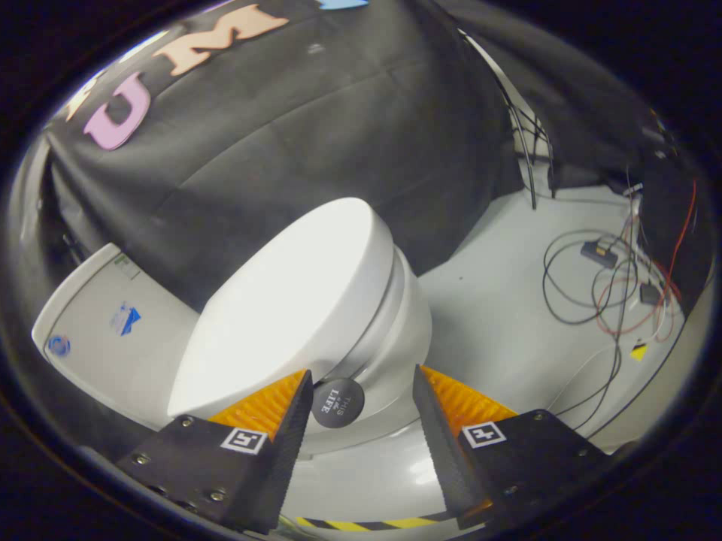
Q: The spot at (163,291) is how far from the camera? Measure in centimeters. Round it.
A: Its depth is about 45 centimeters.
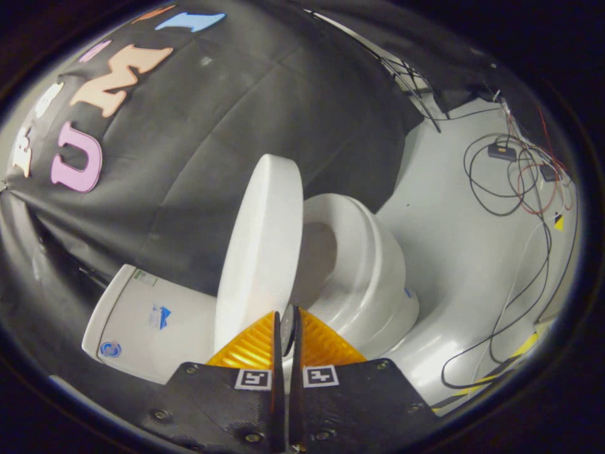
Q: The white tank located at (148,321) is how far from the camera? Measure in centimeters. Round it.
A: Its depth is about 32 centimeters.
